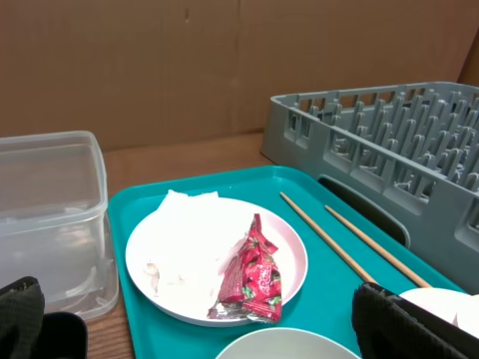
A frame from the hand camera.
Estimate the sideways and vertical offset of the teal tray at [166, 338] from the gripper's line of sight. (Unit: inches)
left by 1.1, then down by 6.5
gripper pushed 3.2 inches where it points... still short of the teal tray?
Yes.
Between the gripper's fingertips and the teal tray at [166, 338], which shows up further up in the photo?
The gripper's fingertips.
